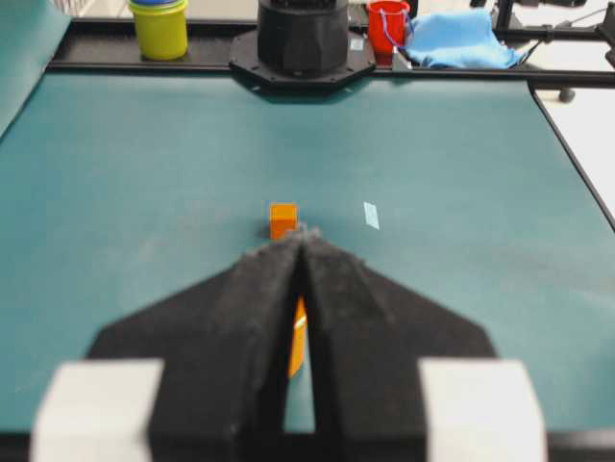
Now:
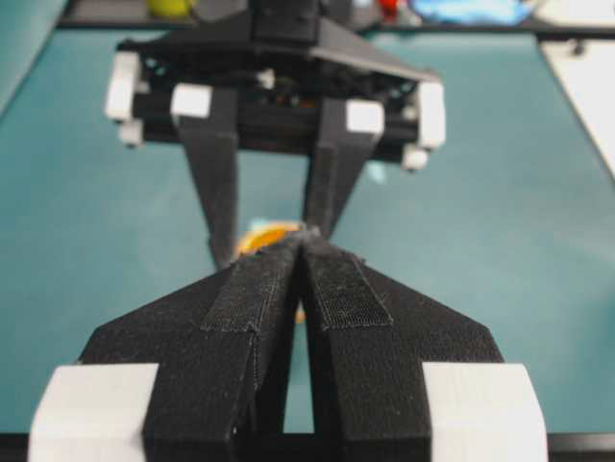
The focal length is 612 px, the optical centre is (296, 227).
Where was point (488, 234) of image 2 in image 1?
[489, 281]
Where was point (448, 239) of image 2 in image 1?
[447, 286]
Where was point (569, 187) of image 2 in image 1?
[568, 232]
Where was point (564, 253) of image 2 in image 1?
[567, 301]
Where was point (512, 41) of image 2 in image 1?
[505, 86]
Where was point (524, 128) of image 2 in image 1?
[520, 173]
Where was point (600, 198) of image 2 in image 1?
[600, 244]
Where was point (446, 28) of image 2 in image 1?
[439, 73]
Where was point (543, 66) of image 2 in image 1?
[537, 110]
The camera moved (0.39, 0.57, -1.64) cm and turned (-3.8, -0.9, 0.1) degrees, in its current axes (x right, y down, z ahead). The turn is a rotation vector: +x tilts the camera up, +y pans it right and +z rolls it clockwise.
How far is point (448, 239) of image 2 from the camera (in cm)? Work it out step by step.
Same point in image 1: (447, 286)
Lens distortion: small
With the camera's turn undone = (447, 286) rotated by (3.8, 0.9, -0.1) degrees = (457, 245)
Shift in x = 457 - 448 = 9 px, too small to triangulate
Depth by eye ≈ 55.6 cm
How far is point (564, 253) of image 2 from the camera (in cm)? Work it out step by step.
Same point in image 1: (567, 301)
Lens distortion: small
With the camera's turn undone = (567, 301) rotated by (3.8, 0.9, -0.1) degrees = (577, 260)
Shift in x = 577 - 564 = 13 px
Pixels from centre = 577 - 296 = 281 px
Depth = (focal length · move right - pixels from centre · move ahead) / shift = (612 · 0.39 - 281 · (-1.64)) / 13 = (238.68 - (-460.84)) / 13 = 699.52 / 13 = 53.8 cm
